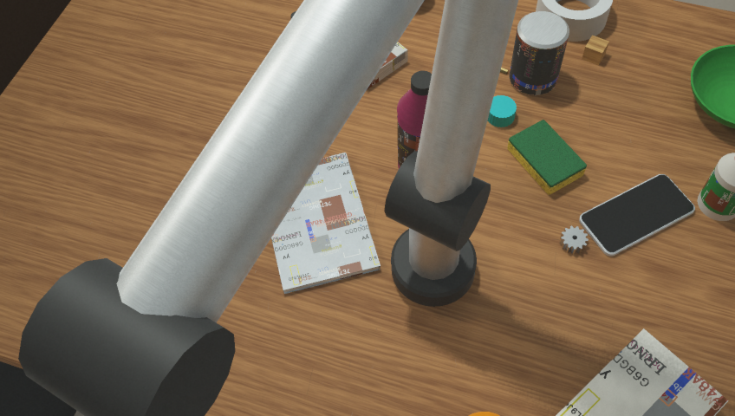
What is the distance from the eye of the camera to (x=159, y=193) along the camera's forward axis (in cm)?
111.8

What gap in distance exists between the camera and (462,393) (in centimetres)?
94.5

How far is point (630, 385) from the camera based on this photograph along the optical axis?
0.91 meters

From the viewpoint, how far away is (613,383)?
2.989ft

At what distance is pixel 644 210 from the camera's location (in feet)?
3.48

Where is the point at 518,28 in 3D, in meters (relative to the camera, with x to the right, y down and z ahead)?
(0.218, -0.259, 1.113)

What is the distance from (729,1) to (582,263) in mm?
708

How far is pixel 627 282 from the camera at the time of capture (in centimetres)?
101.3

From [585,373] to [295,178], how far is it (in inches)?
24.12

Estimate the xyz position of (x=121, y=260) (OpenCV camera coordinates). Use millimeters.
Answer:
(-338, 72, 1063)

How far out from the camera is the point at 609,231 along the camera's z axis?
1.04 metres

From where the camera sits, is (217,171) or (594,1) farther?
(594,1)

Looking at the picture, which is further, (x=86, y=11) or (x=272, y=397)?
(x=86, y=11)

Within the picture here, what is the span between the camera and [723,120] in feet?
3.60

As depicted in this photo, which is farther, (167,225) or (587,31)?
(587,31)

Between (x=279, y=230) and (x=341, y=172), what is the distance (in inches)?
4.91

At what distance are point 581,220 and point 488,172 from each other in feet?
0.49
